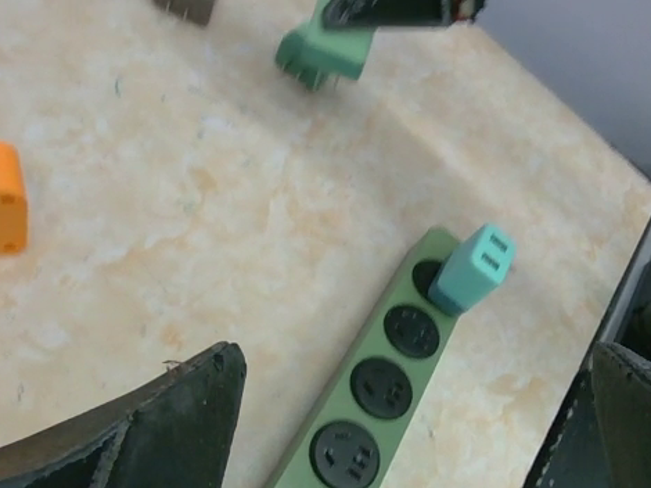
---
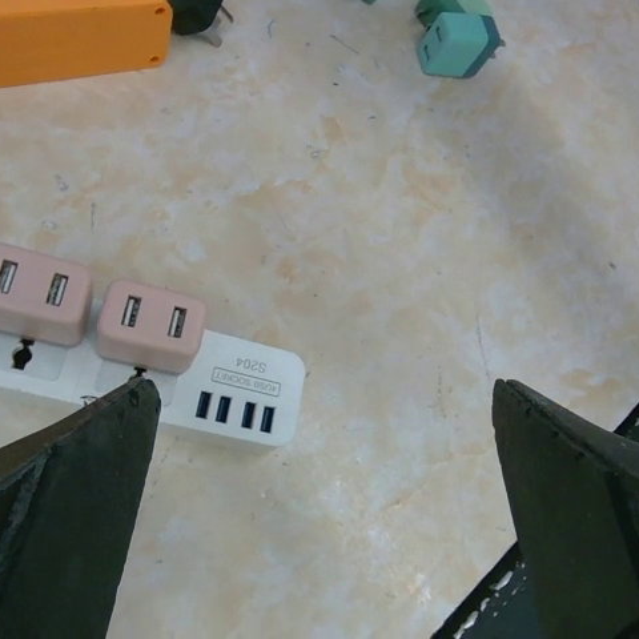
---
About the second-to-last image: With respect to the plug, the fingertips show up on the left side of the frame.
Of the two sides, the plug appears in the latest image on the left.
